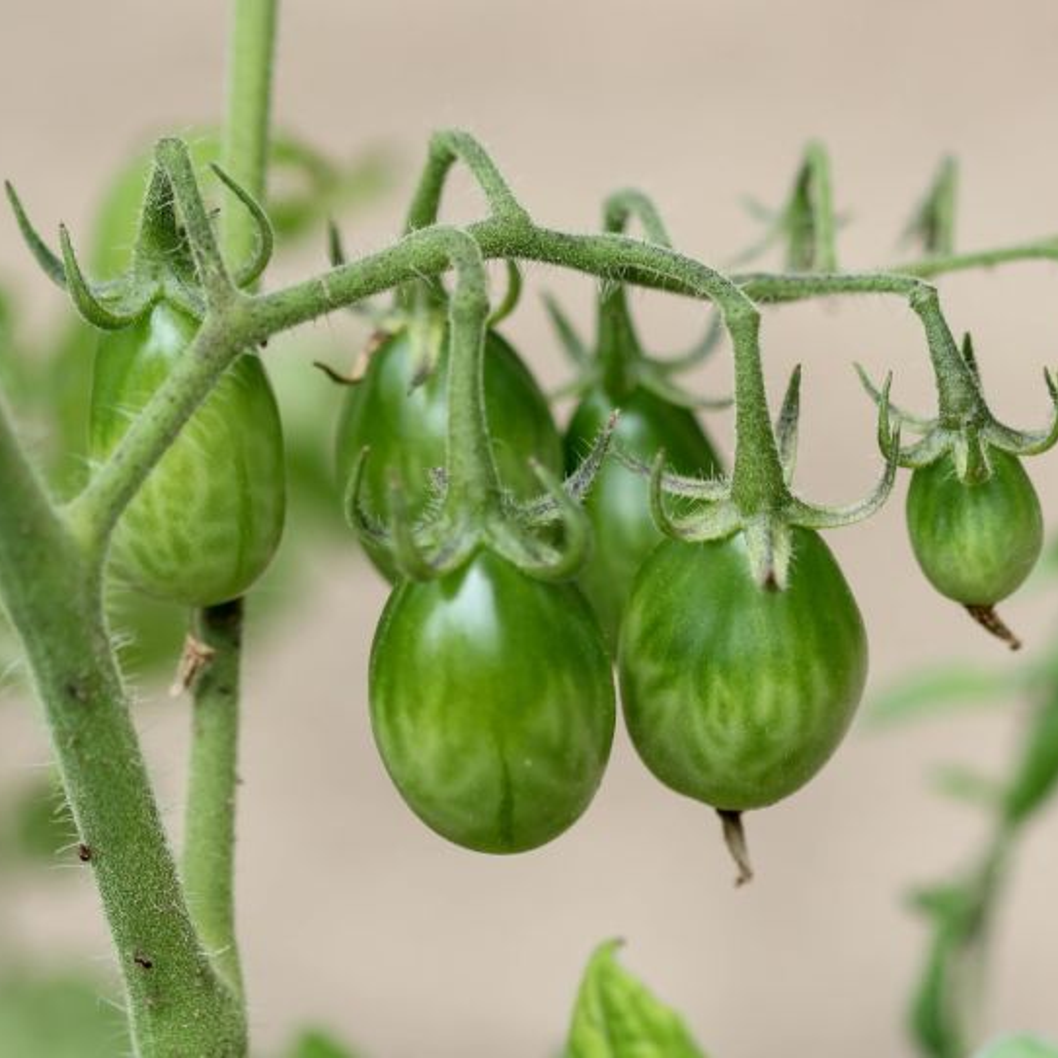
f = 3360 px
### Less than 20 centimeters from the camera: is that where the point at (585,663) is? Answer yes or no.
No.

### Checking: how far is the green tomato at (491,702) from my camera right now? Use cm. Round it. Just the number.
37

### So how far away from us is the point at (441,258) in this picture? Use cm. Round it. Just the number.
36

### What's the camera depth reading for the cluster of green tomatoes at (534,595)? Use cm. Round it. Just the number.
37

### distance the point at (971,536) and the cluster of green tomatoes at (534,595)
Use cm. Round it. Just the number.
5

